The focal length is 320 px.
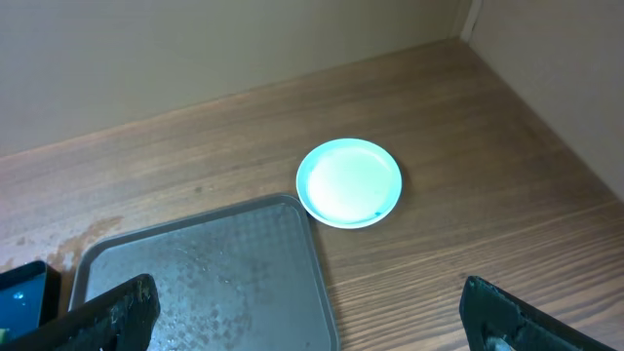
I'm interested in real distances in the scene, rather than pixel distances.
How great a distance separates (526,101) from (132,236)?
82.8cm

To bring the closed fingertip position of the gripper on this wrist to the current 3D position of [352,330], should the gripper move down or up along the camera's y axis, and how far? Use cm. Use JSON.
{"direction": "down", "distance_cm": 18.9}

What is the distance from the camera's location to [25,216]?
0.631 m

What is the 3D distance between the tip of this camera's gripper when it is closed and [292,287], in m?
0.426

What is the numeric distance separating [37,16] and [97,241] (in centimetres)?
40.5

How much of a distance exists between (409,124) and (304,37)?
0.984 ft

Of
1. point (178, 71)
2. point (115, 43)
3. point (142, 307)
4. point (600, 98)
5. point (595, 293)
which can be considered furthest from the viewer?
point (178, 71)

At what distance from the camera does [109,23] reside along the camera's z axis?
0.575 meters

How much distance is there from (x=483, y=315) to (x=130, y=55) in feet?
2.416

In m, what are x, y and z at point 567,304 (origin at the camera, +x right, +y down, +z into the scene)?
(0.364, 0.184, 0.441)

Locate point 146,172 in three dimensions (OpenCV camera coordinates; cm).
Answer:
(-34.2, -0.5, 66.4)

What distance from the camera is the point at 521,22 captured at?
0.629 metres

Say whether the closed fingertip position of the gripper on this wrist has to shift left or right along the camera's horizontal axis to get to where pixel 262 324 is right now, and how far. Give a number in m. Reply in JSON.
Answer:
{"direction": "left", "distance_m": 0.069}

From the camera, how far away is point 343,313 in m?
0.466

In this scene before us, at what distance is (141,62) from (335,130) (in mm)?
426

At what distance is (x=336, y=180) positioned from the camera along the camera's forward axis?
0.591m

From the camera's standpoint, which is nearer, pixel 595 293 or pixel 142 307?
pixel 142 307

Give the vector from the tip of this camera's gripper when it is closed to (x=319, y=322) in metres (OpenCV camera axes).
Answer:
(0.015, 0.182, 0.367)

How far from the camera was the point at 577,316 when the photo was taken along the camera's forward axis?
0.432 metres

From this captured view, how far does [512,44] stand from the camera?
0.662 metres

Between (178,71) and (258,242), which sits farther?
(178,71)

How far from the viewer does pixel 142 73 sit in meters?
0.670

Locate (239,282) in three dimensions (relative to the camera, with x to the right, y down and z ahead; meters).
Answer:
(-0.112, 0.174, 0.508)

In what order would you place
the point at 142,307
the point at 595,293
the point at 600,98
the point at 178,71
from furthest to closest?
the point at 178,71 > the point at 600,98 > the point at 595,293 > the point at 142,307

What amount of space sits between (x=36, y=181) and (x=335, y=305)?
0.693 m

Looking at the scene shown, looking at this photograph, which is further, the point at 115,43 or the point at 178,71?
the point at 178,71

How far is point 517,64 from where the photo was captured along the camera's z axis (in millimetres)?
664
